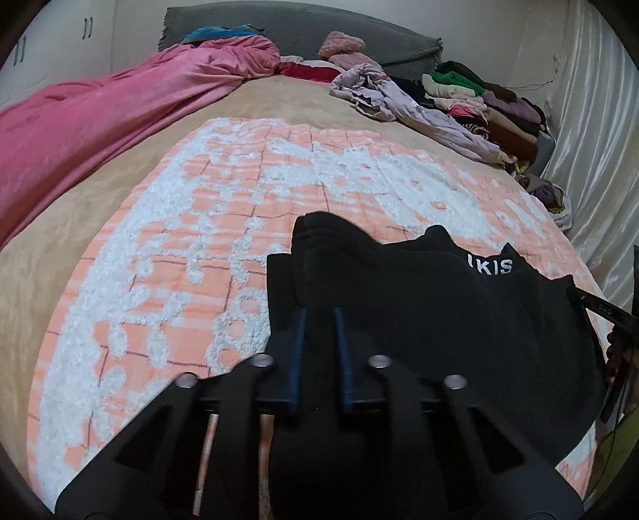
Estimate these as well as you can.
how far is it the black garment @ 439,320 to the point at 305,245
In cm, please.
It's about 10.7 centimeters.
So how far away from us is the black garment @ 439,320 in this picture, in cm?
Looks like 15.3 centimeters.
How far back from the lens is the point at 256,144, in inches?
Roughly 13.7 inches.
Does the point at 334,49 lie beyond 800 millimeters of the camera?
yep
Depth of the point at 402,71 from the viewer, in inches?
54.1 inches or so.
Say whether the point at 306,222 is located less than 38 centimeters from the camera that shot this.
yep
